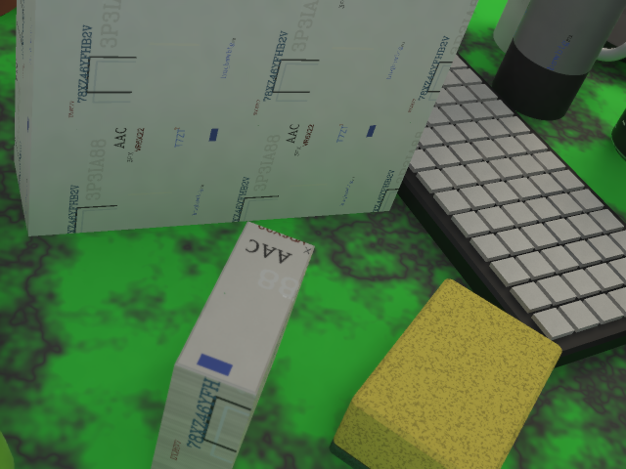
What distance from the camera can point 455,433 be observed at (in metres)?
0.338

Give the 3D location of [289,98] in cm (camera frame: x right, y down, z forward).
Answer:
(-1.2, -6.6, 40.2)

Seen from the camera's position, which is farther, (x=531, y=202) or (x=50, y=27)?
(x=531, y=202)

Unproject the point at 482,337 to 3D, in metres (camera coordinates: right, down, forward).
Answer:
(0.077, 0.047, 0.381)

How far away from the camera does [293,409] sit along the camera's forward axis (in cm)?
37.4

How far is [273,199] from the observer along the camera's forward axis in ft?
1.475

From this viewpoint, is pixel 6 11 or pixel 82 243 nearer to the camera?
pixel 82 243

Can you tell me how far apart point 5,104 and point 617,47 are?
45.8 cm

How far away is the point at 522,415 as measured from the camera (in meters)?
0.353

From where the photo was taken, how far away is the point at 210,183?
425mm

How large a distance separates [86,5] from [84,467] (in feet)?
0.598

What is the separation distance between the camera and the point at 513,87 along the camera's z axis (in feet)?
1.994

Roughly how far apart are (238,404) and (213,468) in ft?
0.142

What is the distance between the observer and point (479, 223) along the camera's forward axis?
47.8cm

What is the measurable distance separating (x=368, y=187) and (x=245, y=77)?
0.115 meters

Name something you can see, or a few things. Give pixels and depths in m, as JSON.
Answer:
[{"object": "box", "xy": [231, 352], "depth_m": 0.292}, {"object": "sponge", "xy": [448, 389], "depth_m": 0.354}]

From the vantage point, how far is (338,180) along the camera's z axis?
45.7 cm

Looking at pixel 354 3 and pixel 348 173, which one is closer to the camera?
pixel 354 3
